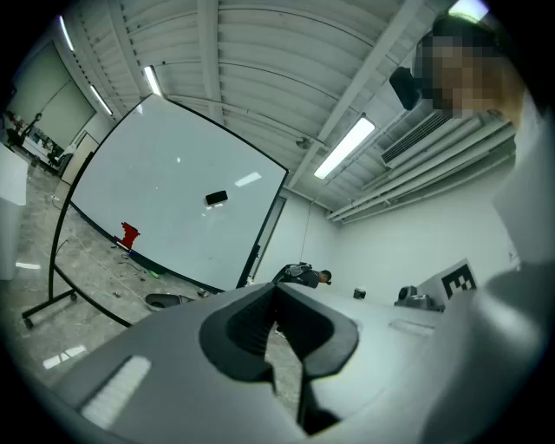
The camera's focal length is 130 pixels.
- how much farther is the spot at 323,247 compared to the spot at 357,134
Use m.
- About 1.63 metres.
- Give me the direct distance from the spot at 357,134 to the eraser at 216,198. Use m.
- roughly 1.44 metres
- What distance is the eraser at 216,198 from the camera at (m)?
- 0.61 metres.
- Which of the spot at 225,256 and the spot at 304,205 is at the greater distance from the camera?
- The more distant is the spot at 304,205.
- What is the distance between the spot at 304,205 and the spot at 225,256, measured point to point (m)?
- Close to 2.45 metres.
